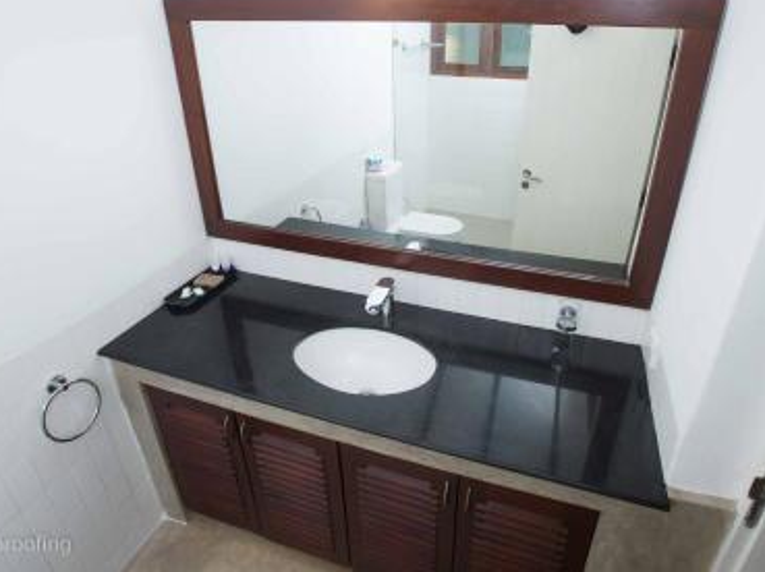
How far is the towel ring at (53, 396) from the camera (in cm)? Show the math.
Edges: (64, 375), (64, 444)
Real size ~ 19.8 cm
Apparent size = 444 - 375 = 69 px
Focal length ~ 440 px
Depth = focal length * real size / apparent size = 440 * 19.8 / 69 = 126.3 cm
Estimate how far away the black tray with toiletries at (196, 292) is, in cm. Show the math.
Edges: (169, 311), (233, 265)
Real size ~ 29.5 cm
Apparent size = sqrt((233 - 169)**2 + (311 - 265)**2) = 79 px
Depth = focal length * real size / apparent size = 440 * 29.5 / 79 = 164.3 cm
